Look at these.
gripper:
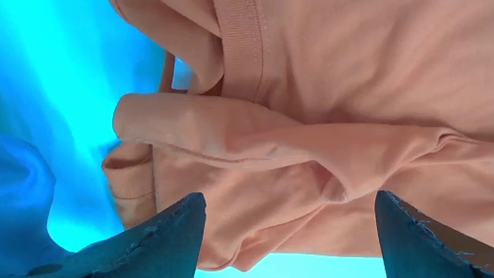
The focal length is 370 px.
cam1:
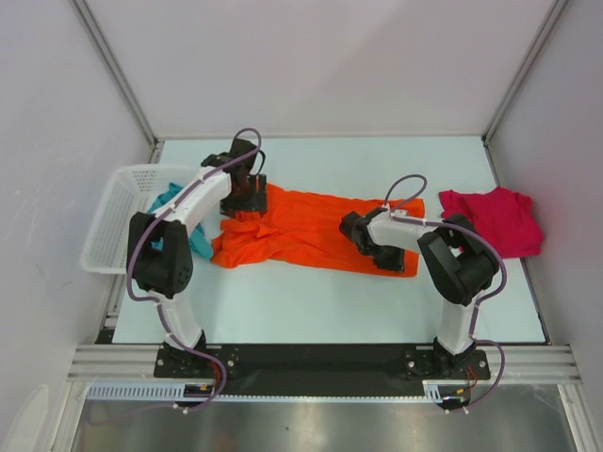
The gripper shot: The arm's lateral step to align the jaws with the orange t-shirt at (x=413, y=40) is 65 millimetres right.
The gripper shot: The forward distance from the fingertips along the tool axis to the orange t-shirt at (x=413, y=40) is 87 millimetres.
